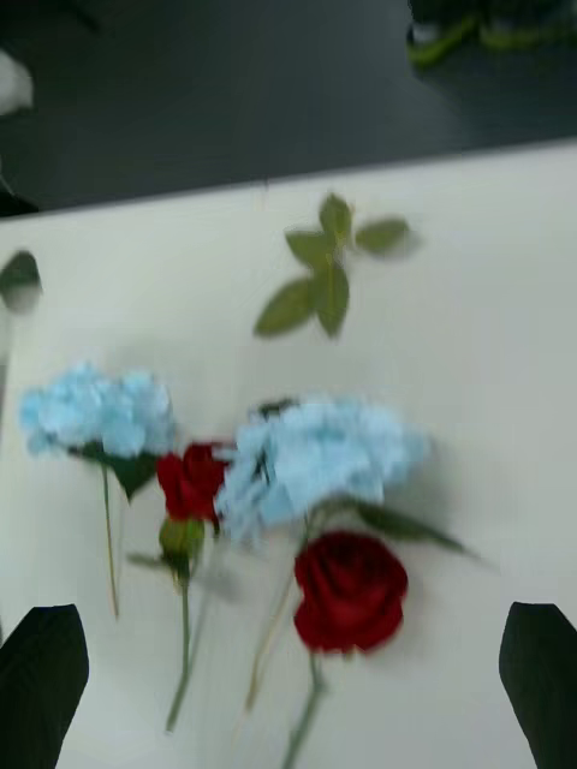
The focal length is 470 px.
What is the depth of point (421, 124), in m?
1.097
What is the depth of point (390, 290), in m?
0.383
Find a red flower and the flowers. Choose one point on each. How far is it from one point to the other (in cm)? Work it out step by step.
Red flower: pixel (351, 591), depth ≈ 33.0 cm
Flowers: pixel (326, 270), depth ≈ 40.5 cm
Gap across the image ≈ 24.3 cm
Depth gap = 40.5 − 33.0 = 7.5 cm
Distance = √(gap across the image² + depth gap²) = √(24.3² + 7.5²) = 25.4 cm
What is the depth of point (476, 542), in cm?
34.3
